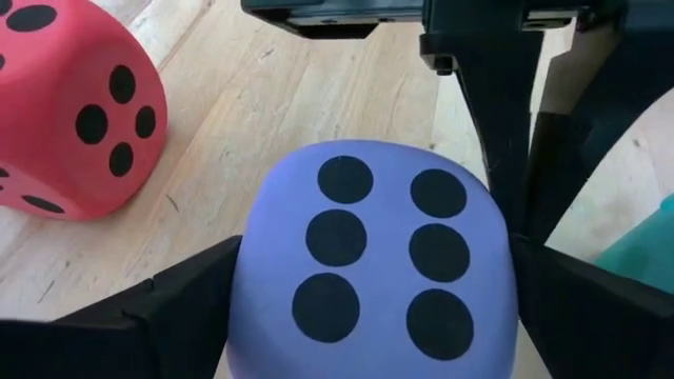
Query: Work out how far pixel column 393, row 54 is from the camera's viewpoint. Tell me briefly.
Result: 19.5 cm, roughly.
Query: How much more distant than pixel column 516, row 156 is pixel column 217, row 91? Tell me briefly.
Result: 8.0 cm.
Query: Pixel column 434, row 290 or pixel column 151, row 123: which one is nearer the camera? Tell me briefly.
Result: Pixel column 434, row 290 is closer.
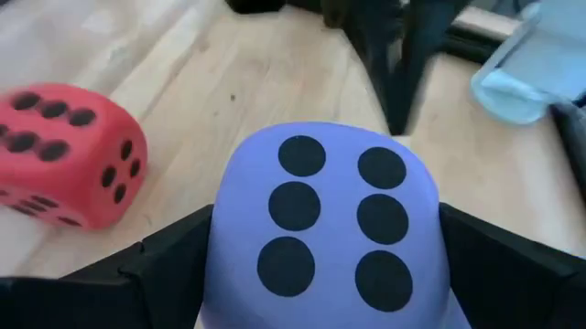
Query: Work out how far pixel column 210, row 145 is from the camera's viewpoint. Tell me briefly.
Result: 29.8 cm, roughly.
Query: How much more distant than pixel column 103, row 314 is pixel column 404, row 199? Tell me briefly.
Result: 4.3 cm.
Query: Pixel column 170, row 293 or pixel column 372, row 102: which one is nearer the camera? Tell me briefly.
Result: Pixel column 170, row 293 is closer.
